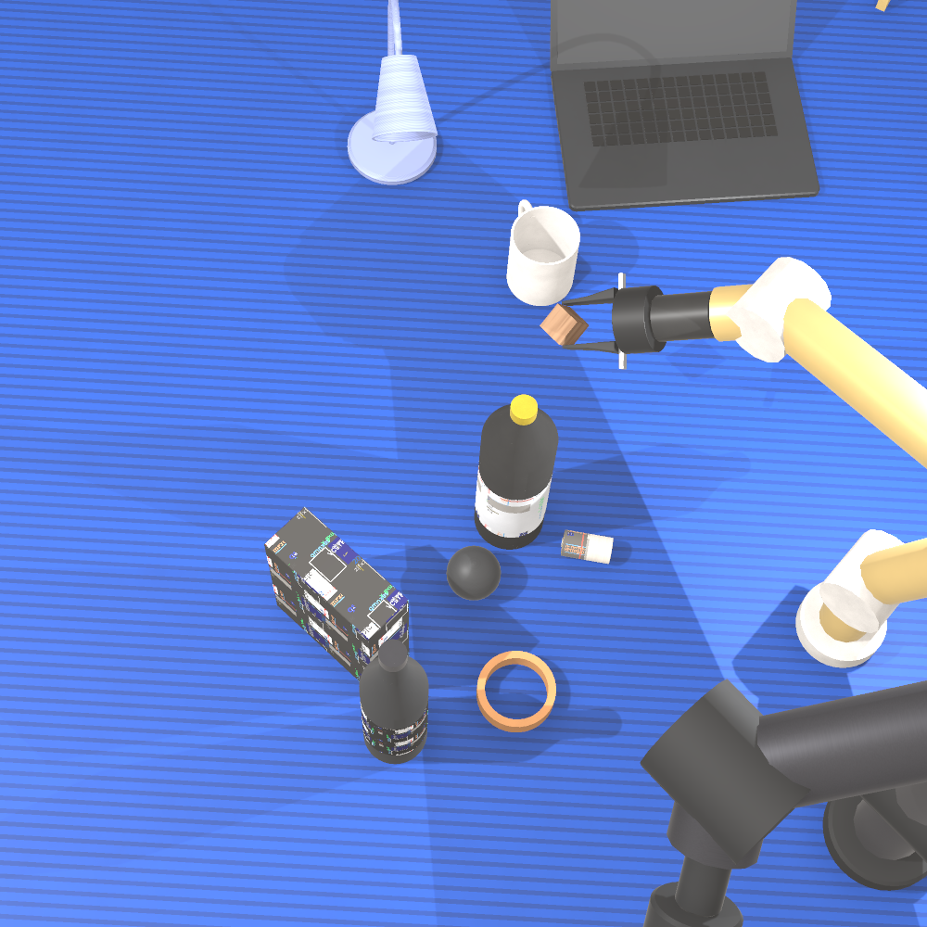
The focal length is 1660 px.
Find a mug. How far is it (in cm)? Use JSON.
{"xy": [542, 245], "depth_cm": 224.9}
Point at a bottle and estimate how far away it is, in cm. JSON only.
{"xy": [514, 474], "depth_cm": 187.0}
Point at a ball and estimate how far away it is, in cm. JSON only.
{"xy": [474, 573], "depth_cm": 199.3}
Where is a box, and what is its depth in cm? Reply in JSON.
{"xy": [335, 592], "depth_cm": 183.2}
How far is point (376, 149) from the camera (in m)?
2.303
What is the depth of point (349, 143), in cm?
230.7
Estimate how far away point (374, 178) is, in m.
2.288
